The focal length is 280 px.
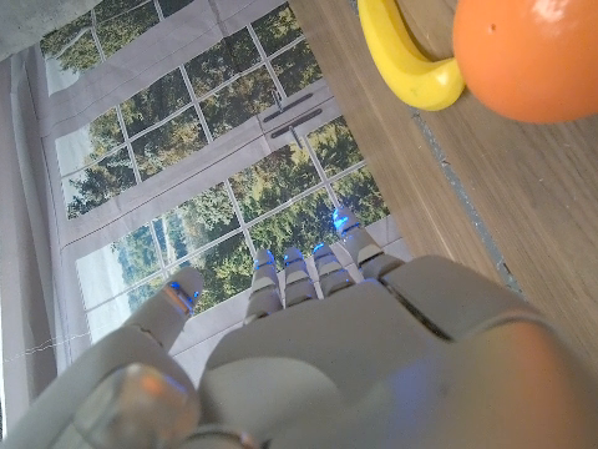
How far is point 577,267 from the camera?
195mm

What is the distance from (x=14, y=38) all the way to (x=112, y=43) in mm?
369

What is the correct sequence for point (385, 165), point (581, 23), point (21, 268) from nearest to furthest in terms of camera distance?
1. point (581, 23)
2. point (385, 165)
3. point (21, 268)

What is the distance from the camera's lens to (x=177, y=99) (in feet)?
2.299

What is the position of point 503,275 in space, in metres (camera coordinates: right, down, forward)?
(0.200, 0.046, 0.279)

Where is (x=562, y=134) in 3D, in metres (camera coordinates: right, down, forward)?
(0.154, -0.048, 0.170)

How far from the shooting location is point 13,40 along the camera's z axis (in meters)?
0.850

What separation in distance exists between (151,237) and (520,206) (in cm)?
64.5

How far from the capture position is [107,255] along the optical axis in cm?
62.6

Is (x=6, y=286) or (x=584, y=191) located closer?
(x=584, y=191)

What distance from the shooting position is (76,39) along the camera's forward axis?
809 mm

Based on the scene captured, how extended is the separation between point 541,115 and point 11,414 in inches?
34.57

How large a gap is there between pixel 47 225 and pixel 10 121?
1.104 ft

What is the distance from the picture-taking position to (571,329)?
22.2cm

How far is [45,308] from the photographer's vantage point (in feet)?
1.996

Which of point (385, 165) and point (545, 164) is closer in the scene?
point (545, 164)

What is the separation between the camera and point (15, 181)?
0.699 m

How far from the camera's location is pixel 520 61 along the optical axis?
98 millimetres

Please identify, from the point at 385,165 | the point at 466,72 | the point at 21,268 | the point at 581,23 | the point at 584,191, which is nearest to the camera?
the point at 581,23

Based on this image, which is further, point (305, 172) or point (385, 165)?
point (305, 172)

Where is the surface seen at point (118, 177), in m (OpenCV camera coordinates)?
(-0.444, -0.105, 0.674)

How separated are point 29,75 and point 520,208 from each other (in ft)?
3.975
